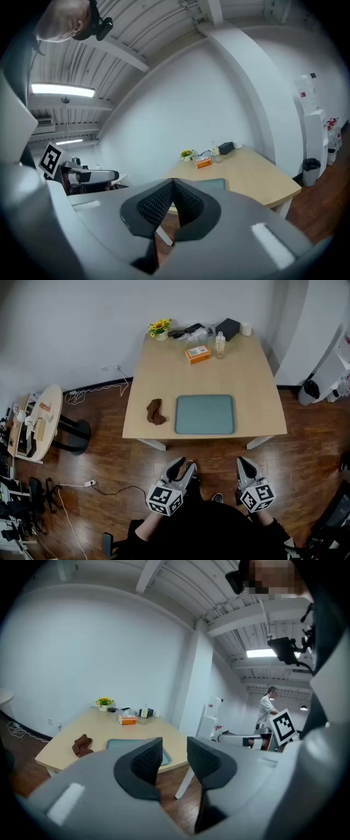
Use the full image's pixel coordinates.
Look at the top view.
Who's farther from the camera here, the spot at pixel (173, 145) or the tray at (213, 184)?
The spot at pixel (173, 145)
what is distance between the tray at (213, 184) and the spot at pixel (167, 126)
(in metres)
1.14 metres
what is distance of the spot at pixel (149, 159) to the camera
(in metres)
1.69 metres
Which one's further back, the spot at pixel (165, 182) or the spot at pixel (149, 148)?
The spot at pixel (149, 148)
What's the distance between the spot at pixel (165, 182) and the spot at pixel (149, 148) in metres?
1.64 metres
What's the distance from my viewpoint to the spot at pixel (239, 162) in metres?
0.56 metres
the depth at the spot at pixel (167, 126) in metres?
1.41 metres
